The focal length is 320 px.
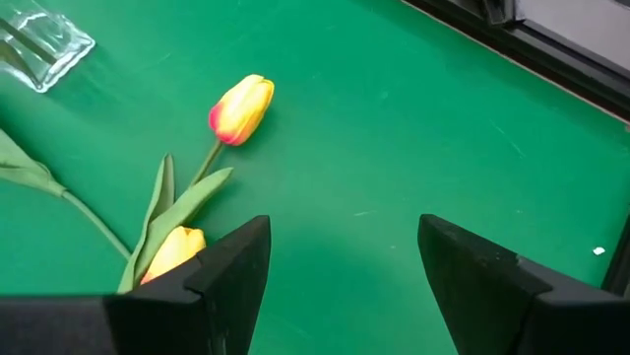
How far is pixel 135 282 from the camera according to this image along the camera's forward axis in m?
0.192

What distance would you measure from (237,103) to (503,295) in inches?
7.06

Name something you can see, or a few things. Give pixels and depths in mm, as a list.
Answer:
- orange-red tulip (241, 106): 203 mm

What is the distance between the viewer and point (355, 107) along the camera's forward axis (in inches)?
9.31

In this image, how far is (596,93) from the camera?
23.9 centimetres

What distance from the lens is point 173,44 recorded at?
24.7 centimetres

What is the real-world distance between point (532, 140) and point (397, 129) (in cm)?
10.1

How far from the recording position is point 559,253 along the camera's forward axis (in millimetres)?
215

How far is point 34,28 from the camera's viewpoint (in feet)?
0.761

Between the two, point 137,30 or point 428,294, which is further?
point 137,30

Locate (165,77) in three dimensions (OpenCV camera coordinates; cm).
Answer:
(-11.3, -7.4, 24.0)

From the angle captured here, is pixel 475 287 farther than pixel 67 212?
No

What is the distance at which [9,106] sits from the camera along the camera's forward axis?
9.15 inches

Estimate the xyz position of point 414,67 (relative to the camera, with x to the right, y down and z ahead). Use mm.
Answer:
(78, -83, 245)

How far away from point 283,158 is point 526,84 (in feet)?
0.645

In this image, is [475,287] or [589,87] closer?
[475,287]

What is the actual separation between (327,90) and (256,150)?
0.230 feet

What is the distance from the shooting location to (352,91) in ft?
0.786
